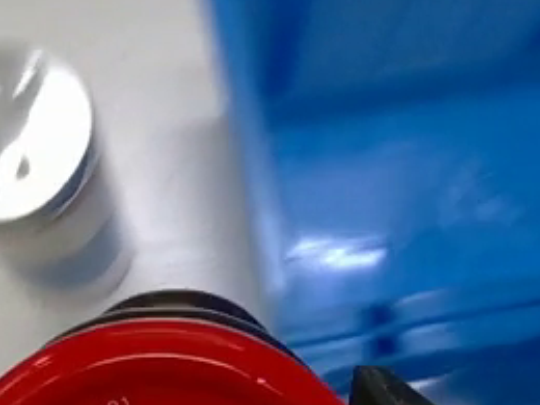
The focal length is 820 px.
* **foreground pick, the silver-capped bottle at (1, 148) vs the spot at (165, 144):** The silver-capped bottle at (1, 148).
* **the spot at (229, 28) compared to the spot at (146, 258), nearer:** The spot at (229, 28).
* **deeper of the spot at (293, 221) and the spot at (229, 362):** The spot at (293, 221).
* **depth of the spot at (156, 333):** 9.9 cm.
